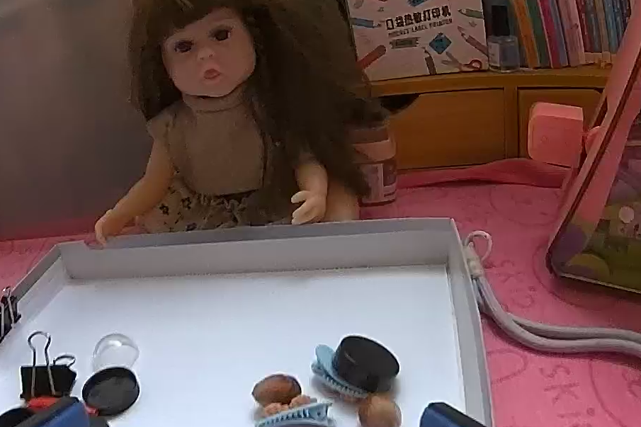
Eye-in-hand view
To fix the centring error on the shallow white tray at pixel (219, 312), should the camera be rotated right or left?
a: right
b: left
b: left
To reach the shallow white tray at pixel (219, 312) from the image centre, should the gripper move towards or away from the image's left edge?
a: towards
b: away from
a: towards
